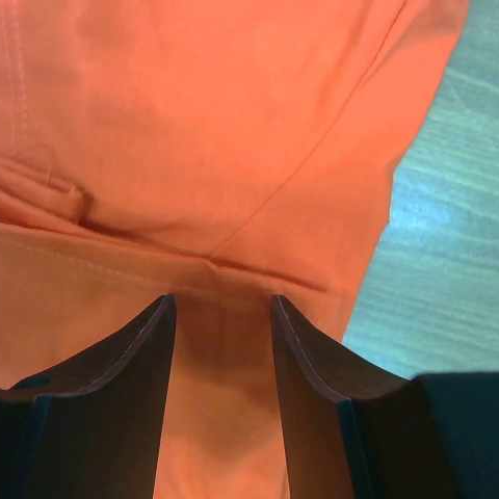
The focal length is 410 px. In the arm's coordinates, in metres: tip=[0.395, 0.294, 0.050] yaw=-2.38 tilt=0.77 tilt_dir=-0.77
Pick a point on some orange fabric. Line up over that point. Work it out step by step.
Orange fabric: at (162, 125)
Going straight down, the gripper lands at: (225, 291)
Offset right in the image ≈ -0.024 m
Offset up in the image ≈ 0.069 m
Image right, in the arm's axes = (cos(yaw), sin(yaw)) = (cos(-2.38), sin(-2.38)) = (-0.724, -0.690)
Image up, in the arm's axes = (-sin(yaw), cos(yaw)) = (0.690, -0.724)
Move = offset right · image right + offset up · image up = -0.024 · (-0.724, -0.690) + 0.069 · (0.690, -0.724) = (0.065, -0.033) m
New position = tip + move = (0.395, 0.294) + (0.065, -0.033) = (0.460, 0.261) m
Length of the move = √(0.065² + (-0.033)²) = 0.073 m
Lined up before moving (within 0.02 m)? 0.073 ≥ 0.02, so no
